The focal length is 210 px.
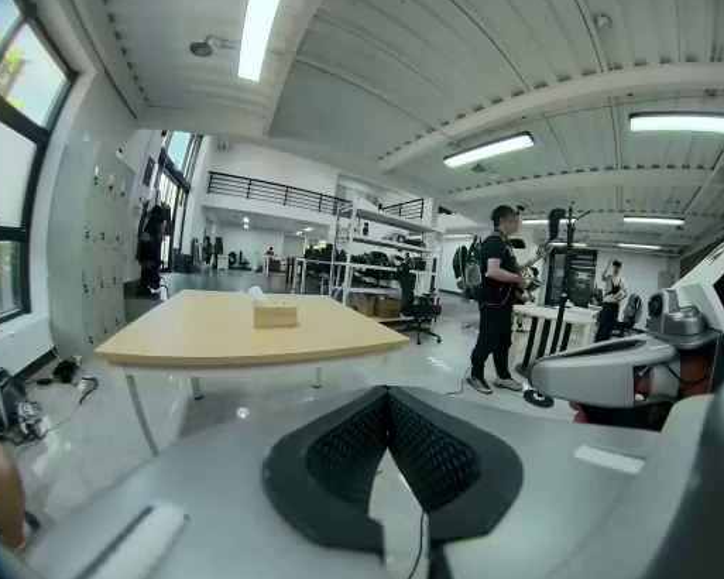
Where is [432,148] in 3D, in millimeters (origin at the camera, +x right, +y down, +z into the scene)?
(921, -1918, 2473)

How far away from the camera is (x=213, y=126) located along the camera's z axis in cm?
209.3

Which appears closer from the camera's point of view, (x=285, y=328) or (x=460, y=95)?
(x=285, y=328)

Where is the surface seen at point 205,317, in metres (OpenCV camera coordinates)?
(-0.614, 0.108, 0.749)

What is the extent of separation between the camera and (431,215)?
13.563 feet

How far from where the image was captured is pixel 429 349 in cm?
264.7

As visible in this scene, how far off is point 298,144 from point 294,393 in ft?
10.41

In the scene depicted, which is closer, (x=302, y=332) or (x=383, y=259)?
(x=302, y=332)

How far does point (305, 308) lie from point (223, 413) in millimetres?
943

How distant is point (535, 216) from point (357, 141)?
4.58m

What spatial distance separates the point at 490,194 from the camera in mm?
3451

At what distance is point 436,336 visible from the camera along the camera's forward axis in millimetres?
3006

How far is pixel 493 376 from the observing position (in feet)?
6.23

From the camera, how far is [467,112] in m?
1.74

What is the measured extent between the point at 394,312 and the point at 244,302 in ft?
8.68

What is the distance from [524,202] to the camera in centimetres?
359.0

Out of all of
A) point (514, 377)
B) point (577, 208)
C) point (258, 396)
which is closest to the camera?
point (258, 396)

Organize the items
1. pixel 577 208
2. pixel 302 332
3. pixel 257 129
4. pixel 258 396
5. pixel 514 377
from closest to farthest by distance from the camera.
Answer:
pixel 302 332 < pixel 258 396 < pixel 514 377 < pixel 257 129 < pixel 577 208

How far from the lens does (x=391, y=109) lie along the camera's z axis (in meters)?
1.98

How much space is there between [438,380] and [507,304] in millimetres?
954

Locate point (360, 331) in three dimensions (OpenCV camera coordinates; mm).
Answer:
(-7, 168, 852)

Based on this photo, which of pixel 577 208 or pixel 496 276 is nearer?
pixel 496 276

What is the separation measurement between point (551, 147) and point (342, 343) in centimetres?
329.2
